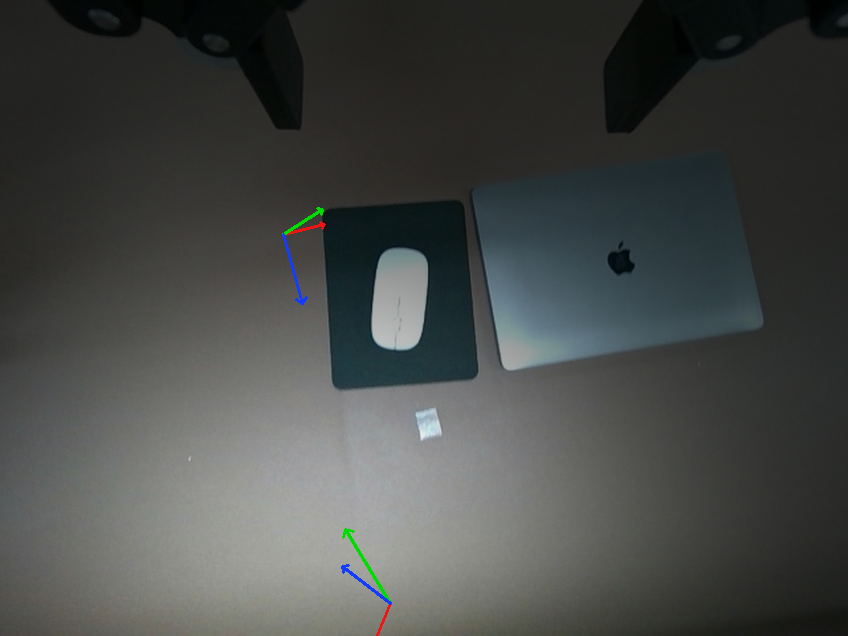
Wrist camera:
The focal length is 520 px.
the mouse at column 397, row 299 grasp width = 59 mm.
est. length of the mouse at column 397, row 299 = 115 mm.
